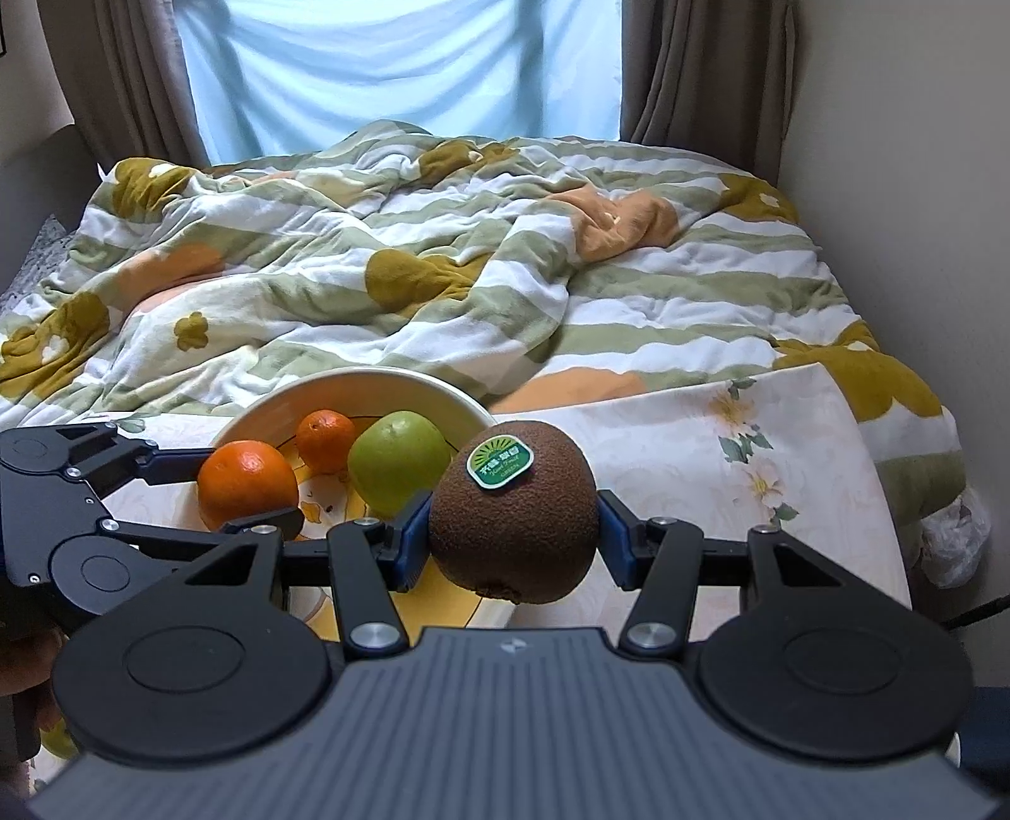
Which is nearer in depth, the floral sheet located at (726, 467) or the rumpled striped blanket located at (442, 265)?
(A) the rumpled striped blanket (B) the floral sheet
(B)

Please work out how wide the kiwi located at (514, 511) is.
(A) 5 mm (B) 21 mm (C) 10 mm (D) 44 mm
(D)

Measure how far the floral sheet located at (726, 467) and the kiwi located at (514, 511) are from each other.
(A) 371 mm (B) 95 mm (C) 188 mm
(C)

what depth is the kiwi located at (514, 511) at
(A) 110 mm (B) 53 mm
(A)

